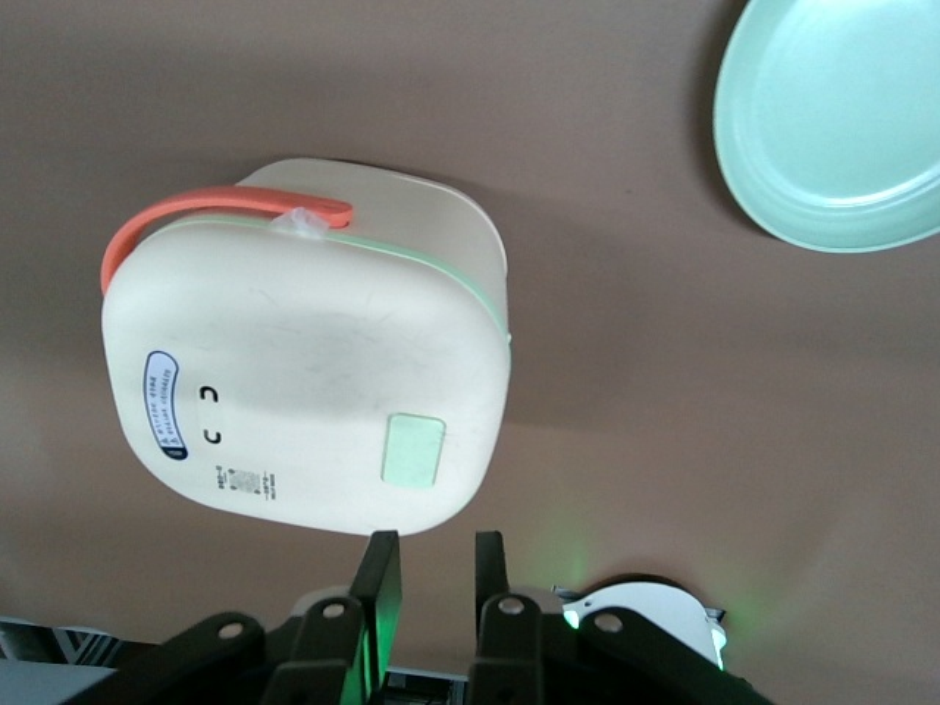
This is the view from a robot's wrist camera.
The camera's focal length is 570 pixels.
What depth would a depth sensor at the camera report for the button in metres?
Approx. 0.263 metres
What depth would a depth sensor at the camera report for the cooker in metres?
Approx. 0.242 metres
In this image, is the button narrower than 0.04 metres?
Yes
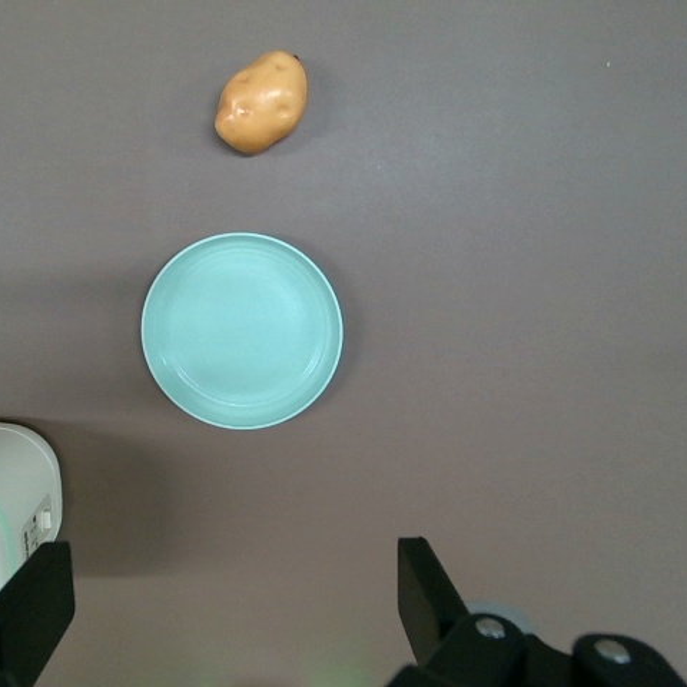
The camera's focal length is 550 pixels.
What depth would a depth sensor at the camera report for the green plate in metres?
Approx. 0.564 metres
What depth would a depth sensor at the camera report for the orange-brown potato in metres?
Approx. 0.478 metres
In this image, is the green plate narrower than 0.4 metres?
Yes
